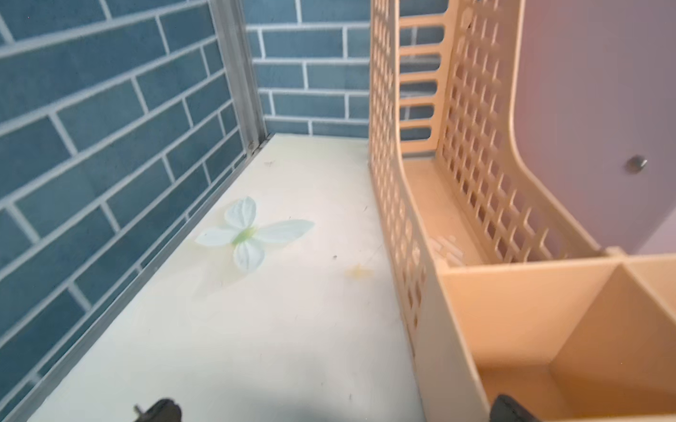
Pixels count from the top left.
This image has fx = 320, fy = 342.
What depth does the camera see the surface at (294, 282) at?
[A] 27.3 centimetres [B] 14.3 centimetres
[A]
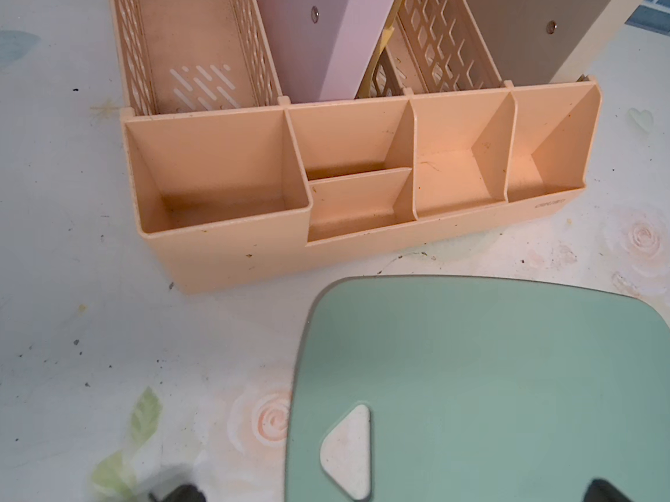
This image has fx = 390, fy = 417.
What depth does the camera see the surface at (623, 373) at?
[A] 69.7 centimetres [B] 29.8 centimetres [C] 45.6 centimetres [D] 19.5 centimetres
[B]
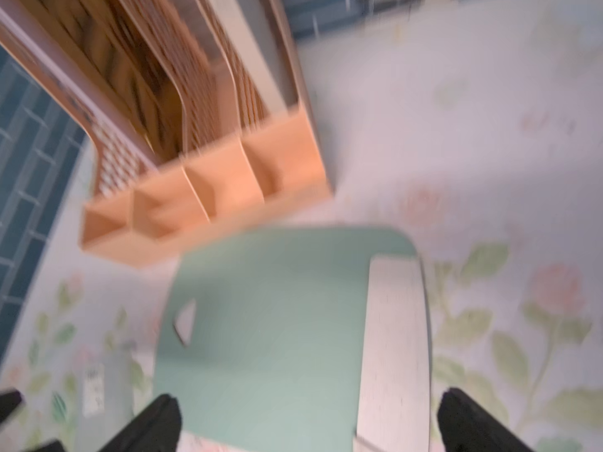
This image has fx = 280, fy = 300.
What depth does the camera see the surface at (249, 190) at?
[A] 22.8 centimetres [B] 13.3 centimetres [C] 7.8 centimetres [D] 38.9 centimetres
[D]
